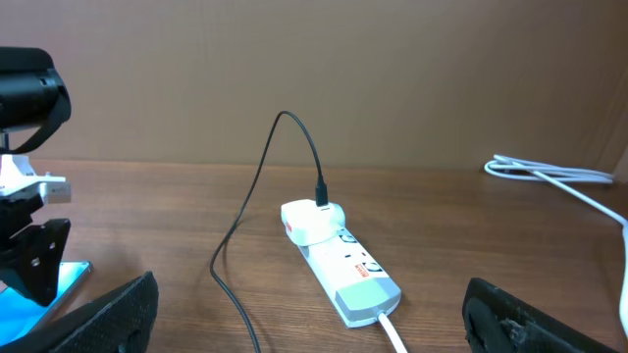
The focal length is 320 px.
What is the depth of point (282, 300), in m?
0.334
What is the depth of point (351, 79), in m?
0.577
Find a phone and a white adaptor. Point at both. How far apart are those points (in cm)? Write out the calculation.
Phone: at (25, 317), depth ≈ 30.6 cm
White adaptor: at (363, 290), depth ≈ 31.2 cm
Gap across the image ≈ 32.9 cm
Depth gap = 31.2 - 30.6 = 0.6 cm
Distance = √(gap across the image² + depth gap²) = √(32.9² + 0.6²) = 32.9 cm
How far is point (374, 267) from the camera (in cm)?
34.7
